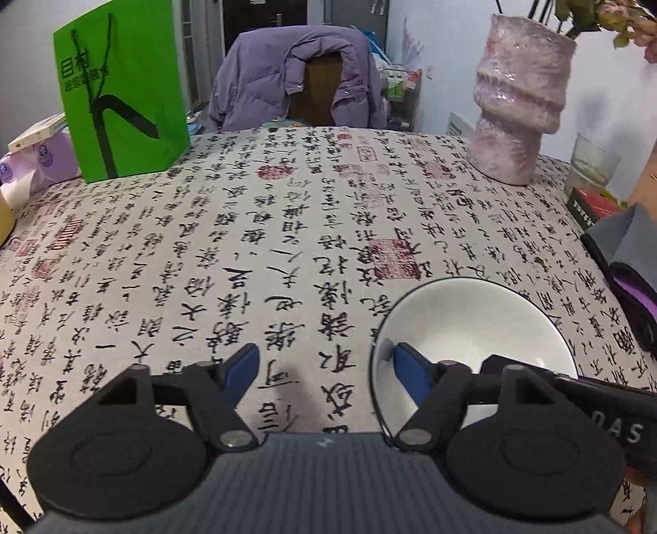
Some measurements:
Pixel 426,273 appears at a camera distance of 9.6in.
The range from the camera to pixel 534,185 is 14.9in.
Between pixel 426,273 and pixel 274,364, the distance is 5.6in.
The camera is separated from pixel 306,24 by 125.9in.
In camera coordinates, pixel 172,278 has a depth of 9.2in.
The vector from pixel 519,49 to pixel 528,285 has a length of 11.2in.
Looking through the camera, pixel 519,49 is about 9.4in away.
